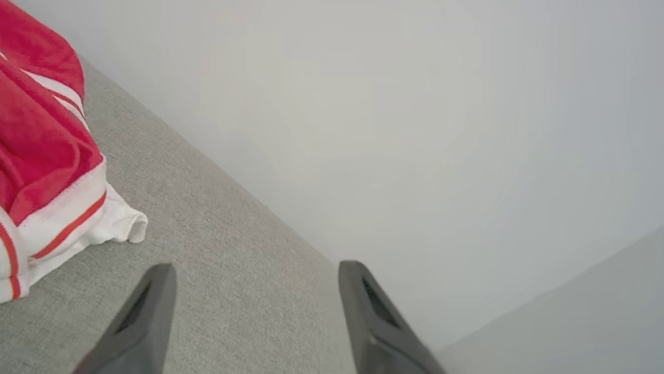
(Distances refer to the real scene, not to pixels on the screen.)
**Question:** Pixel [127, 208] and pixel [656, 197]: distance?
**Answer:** ~76.2 cm

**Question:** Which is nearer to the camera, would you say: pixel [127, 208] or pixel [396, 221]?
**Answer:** pixel [127, 208]

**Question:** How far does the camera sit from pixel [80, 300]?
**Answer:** ~18.9 cm

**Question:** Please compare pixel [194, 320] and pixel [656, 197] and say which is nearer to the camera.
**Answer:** pixel [194, 320]

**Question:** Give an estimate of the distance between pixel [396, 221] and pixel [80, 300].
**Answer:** ~53.3 cm

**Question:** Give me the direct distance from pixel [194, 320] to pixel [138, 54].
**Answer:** ~40.2 cm

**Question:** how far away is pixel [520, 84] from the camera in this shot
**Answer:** ~56.5 cm

